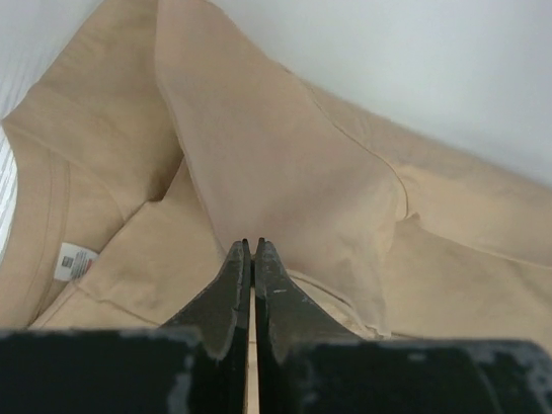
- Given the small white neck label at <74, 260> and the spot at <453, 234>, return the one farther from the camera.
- the spot at <453, 234>
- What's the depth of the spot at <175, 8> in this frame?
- approximately 252 mm
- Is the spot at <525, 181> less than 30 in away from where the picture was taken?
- yes
